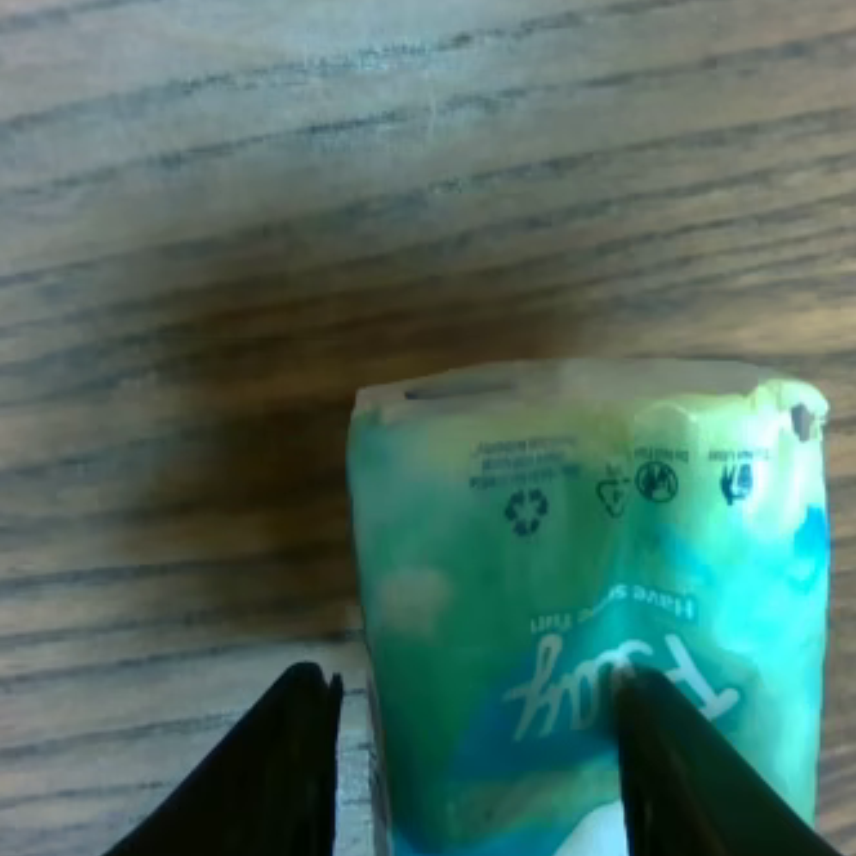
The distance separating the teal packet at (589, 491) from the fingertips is 3 centimeters.
